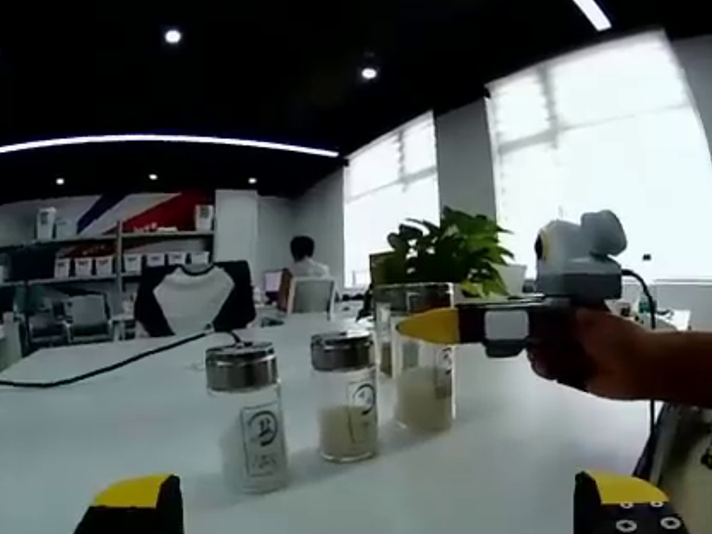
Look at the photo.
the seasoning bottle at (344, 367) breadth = 1.5 in
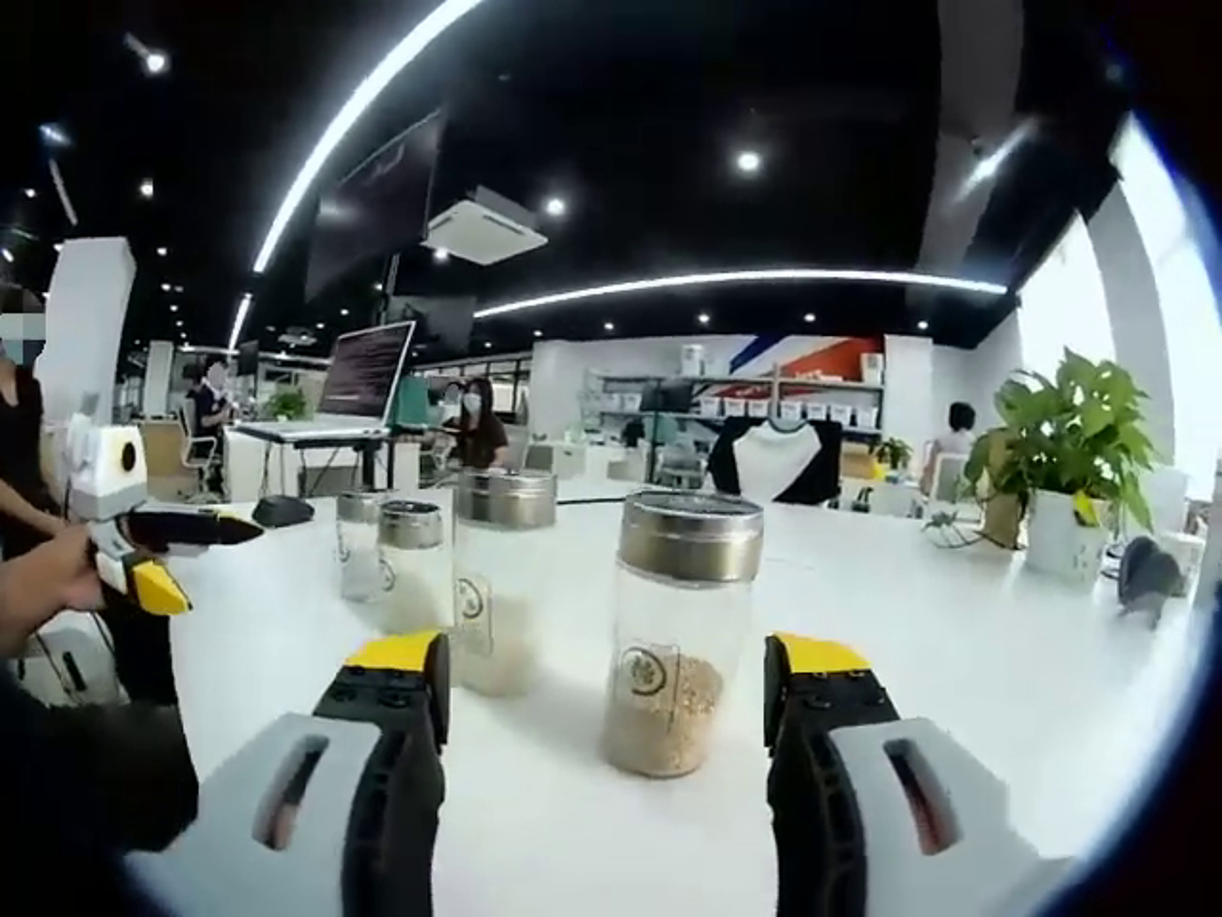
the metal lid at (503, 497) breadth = 1.0 in
